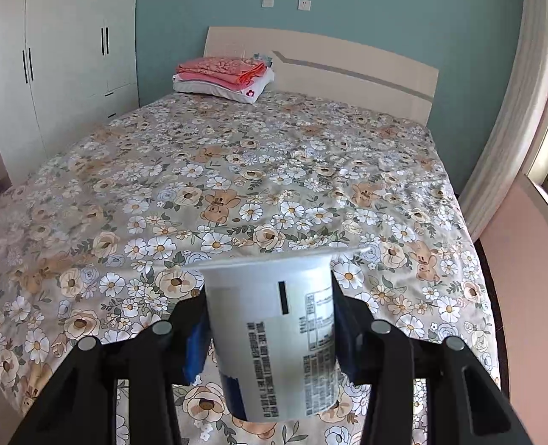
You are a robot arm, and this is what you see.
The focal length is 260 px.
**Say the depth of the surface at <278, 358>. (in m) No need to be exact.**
The depth is 0.07 meters.

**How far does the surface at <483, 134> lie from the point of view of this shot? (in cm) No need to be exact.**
The camera is 140 centimeters from the surface at <483, 134>.

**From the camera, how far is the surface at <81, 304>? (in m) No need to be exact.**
The depth is 0.44 meters.

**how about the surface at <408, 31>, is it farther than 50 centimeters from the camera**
Yes.

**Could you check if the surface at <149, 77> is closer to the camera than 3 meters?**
Yes.

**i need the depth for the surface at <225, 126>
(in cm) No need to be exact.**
It's 121 centimeters away.

